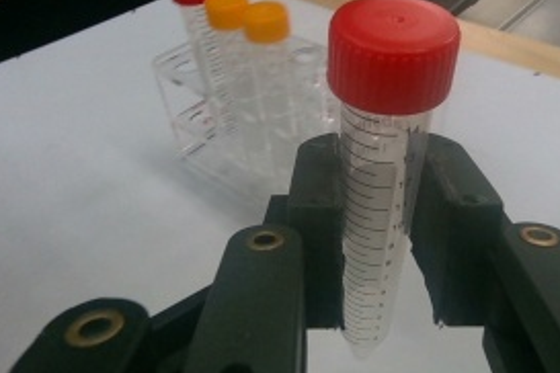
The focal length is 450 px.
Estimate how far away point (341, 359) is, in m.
0.206
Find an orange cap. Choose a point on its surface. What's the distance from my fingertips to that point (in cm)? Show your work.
Where the fingertips would meet: at (379, 202), depth ≈ 11.2 cm
Orange cap: at (267, 23), depth ≈ 19.0 cm
Forward = object depth − fingertip depth = 19.0 − 11.2 = 7.8 cm
Right of the fingertips ≈ -4.1 cm
Down from the fingertips ≈ -7.2 cm
Distance = √(forward² + right² + down²) = √(7.8² + (-4.1)² + (-7.2)²) = 11.4 cm
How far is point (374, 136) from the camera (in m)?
0.076
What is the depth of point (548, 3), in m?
2.193
